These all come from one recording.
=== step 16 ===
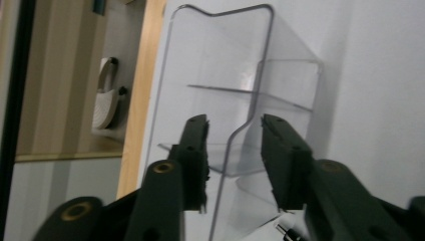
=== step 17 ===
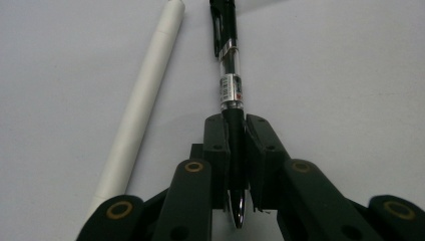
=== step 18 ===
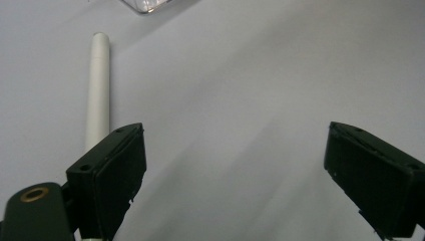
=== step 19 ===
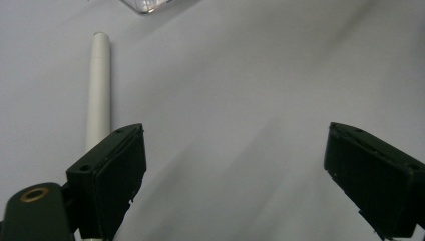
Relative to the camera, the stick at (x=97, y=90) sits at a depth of 6 in.
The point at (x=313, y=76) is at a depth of 6 in.
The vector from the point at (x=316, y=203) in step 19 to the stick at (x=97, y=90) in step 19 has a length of 6 in.
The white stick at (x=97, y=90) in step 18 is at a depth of 6 in.
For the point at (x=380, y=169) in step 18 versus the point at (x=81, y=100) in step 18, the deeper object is the point at (x=81, y=100) in step 18.
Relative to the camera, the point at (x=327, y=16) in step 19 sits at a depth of 8 in.
